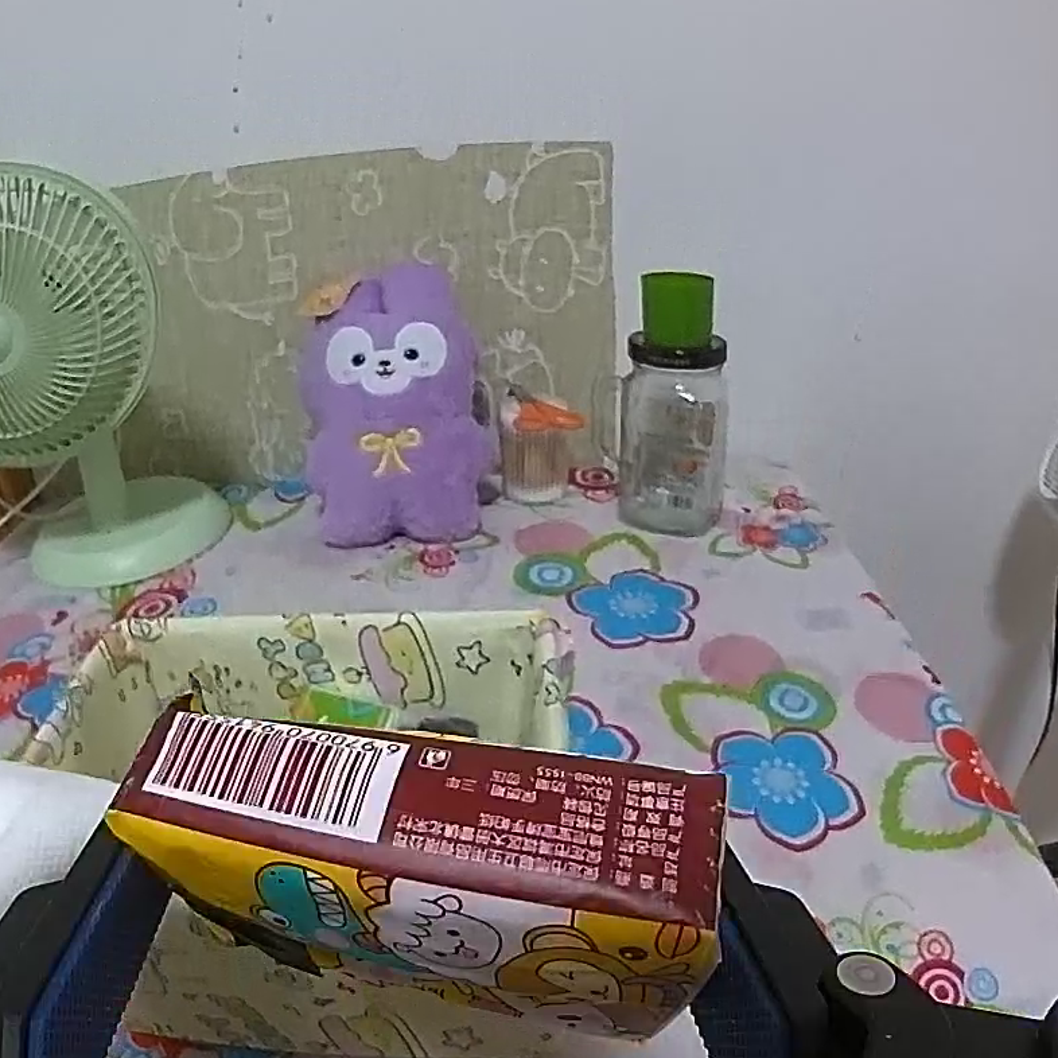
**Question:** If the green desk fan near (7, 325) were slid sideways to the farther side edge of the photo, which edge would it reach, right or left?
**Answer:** Right

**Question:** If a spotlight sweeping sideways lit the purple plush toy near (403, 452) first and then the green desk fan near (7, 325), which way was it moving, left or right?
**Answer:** Left

